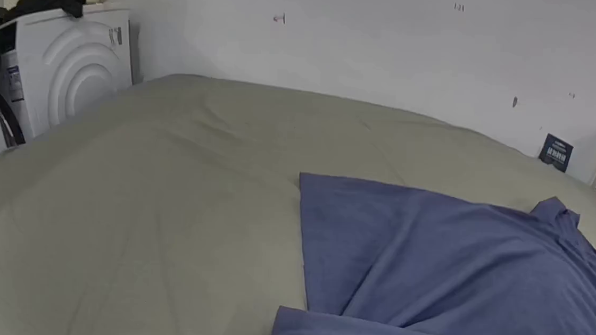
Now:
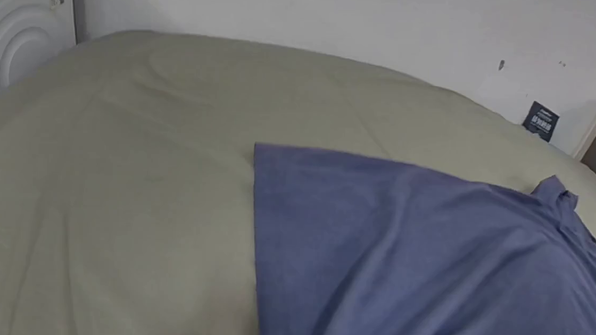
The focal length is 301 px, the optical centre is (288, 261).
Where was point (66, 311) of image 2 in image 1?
[161, 275]
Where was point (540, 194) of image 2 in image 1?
[539, 212]
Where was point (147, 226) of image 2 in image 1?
[222, 225]
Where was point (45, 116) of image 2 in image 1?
[122, 142]
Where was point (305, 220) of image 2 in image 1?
[338, 226]
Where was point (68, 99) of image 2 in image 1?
[140, 130]
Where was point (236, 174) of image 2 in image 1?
[286, 194]
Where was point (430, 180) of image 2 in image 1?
[438, 202]
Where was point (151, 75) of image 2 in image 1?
[210, 116]
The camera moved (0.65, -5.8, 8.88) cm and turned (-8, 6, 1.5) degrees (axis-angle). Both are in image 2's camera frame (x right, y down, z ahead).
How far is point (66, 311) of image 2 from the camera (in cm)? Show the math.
Same point in image 1: (161, 275)
Lens distortion: too large to triangulate
Estimated depth: about 18.0 cm
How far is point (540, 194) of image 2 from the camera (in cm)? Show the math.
Same point in image 1: (539, 212)
Lens distortion: too large to triangulate
Estimated depth: about 37.6 cm
